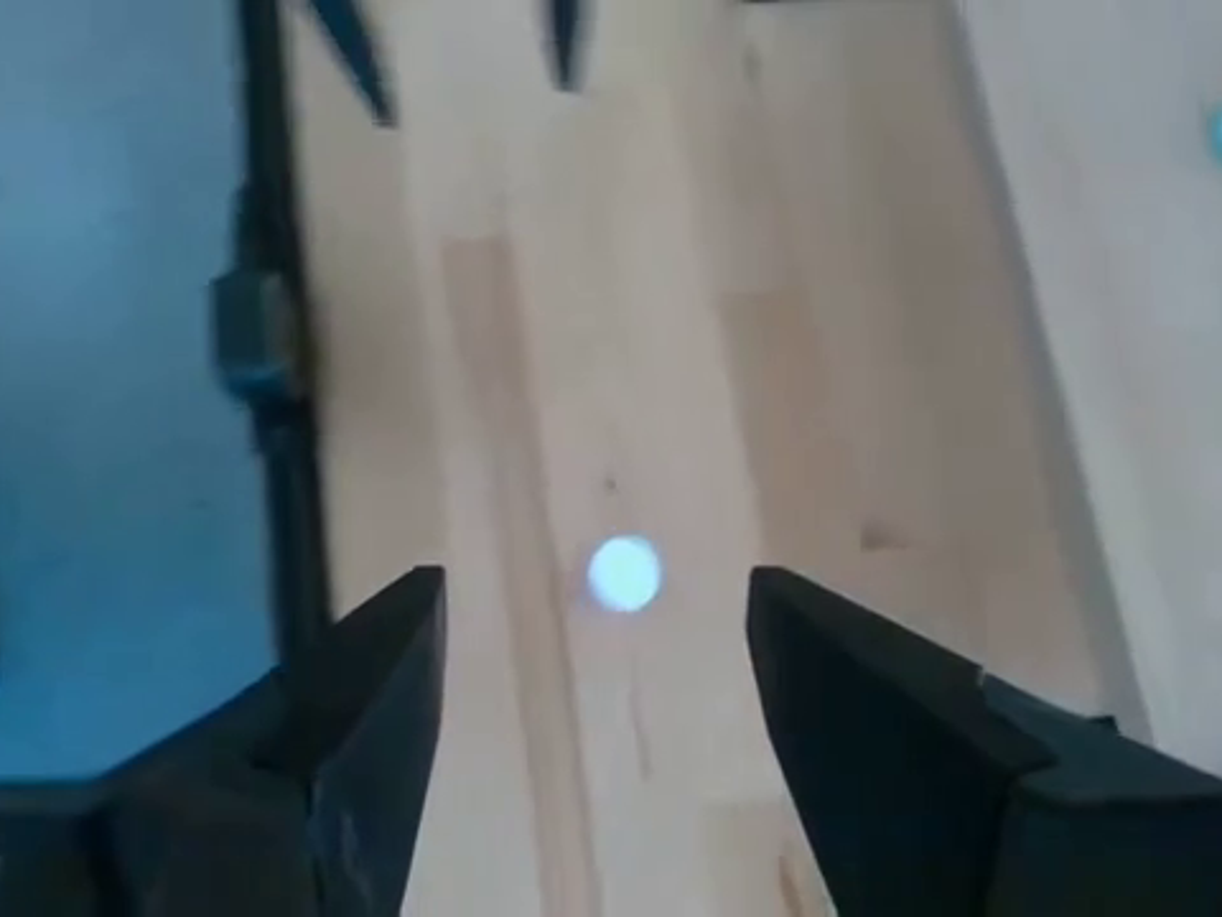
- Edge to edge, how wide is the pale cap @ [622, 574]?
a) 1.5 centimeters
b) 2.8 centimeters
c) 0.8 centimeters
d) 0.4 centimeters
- b
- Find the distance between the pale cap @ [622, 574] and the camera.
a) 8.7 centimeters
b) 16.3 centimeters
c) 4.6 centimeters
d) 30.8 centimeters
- d
